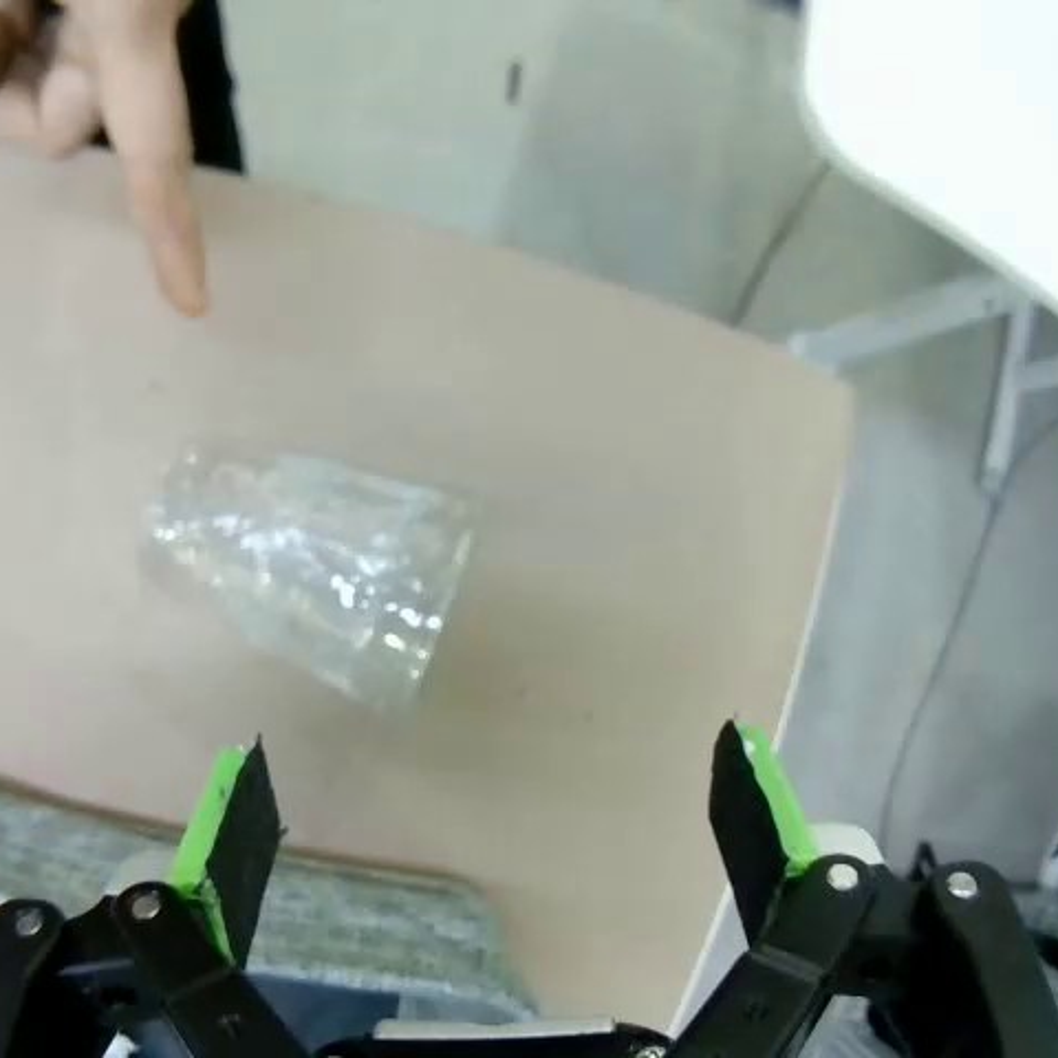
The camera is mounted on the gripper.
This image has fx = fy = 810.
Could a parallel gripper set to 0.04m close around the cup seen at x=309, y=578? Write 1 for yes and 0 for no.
0
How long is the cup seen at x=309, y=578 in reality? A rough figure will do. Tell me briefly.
0.13m or so.
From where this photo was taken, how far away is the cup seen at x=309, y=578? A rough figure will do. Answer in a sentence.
It's about 0.32m away.
